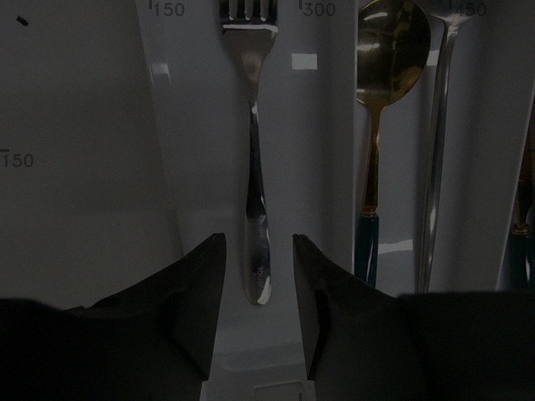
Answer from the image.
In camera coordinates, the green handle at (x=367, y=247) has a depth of 18.1 cm.
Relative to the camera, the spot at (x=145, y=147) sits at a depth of 16.5 cm.
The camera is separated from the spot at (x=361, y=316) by 4.3 cm.
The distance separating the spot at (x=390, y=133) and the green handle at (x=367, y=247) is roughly 6.2 cm.
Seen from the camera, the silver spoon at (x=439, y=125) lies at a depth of 16.8 cm.
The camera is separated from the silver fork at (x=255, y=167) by 16.6 cm.
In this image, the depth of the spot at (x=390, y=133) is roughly 17.0 cm.
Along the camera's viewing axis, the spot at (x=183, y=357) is 8.1 cm out.
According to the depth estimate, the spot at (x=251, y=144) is 16.3 cm from the camera.
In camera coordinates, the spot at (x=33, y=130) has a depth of 15.7 cm.
